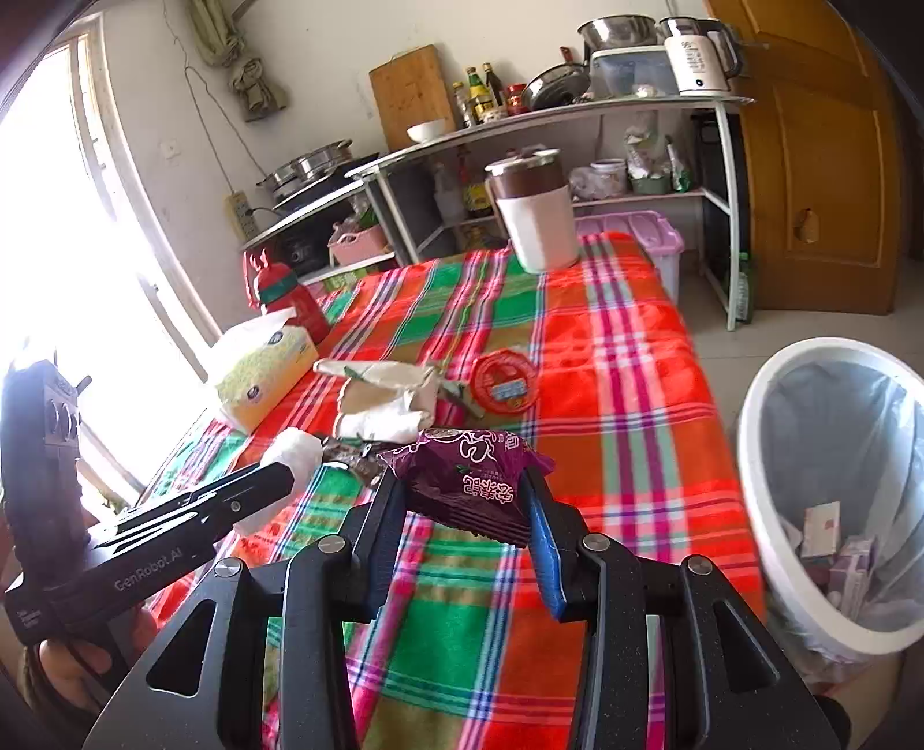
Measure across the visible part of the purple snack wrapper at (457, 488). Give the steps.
Physical span: about 3.2 cm
Edges: (447, 525), (475, 430)
Span in pixels = sqrt((475 - 447)^2 + (525 - 430)^2) = 99 px
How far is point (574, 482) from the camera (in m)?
0.184
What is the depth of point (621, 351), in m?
0.245
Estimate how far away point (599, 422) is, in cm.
20.8
